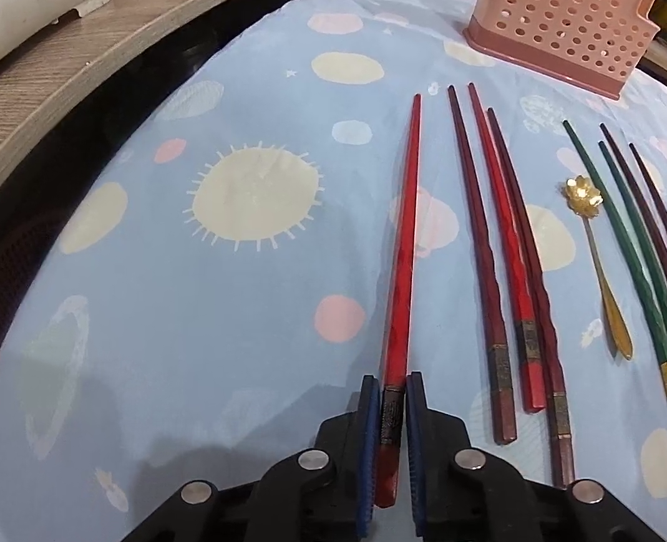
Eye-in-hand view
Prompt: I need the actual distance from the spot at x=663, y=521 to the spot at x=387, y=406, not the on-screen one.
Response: around 14.7cm

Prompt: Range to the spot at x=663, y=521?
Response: around 9.5cm

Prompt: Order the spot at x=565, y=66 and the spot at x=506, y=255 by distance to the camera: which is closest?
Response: the spot at x=506, y=255

